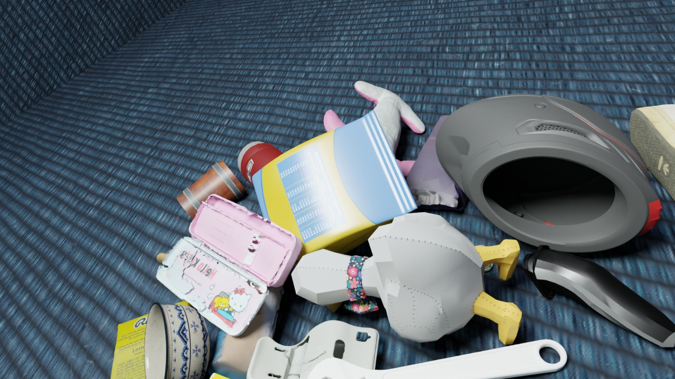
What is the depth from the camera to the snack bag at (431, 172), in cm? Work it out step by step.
Edges: (439, 117), (462, 212)
Real size across the line of sight ≈ 15.3 cm
Apparent size = √((462 - 439)² + (212 - 117)²) = 98 px
Focal length ≈ 480 px
Depth = focal length · real size / apparent size = 480 · 15.3 / 98 = 74.9 cm
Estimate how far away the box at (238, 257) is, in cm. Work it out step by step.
Edges: (271, 221), (202, 315)
Real size across the line of sight ≈ 16.1 cm
Apparent size = √((271 - 202)² + (315 - 221)²) = 117 px
Depth = focal length · real size / apparent size = 480 · 16.1 / 117 = 66.1 cm
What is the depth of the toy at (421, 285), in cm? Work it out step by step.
Edges: (292, 272), (511, 277)
Real size across the line of sight ≈ 25.1 cm
Apparent size = √((511 - 292)² + (277 - 272)²) = 219 px
Depth = focal length · real size / apparent size = 480 · 25.1 / 219 = 55.0 cm
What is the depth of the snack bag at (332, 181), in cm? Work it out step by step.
Edges: (262, 215), (394, 153)
Real size across the line of sight ≈ 20.6 cm
Apparent size = √((394 - 262)² + (215 - 153)²) = 146 px
Depth = focal length · real size / apparent size = 480 · 20.6 / 146 = 67.7 cm
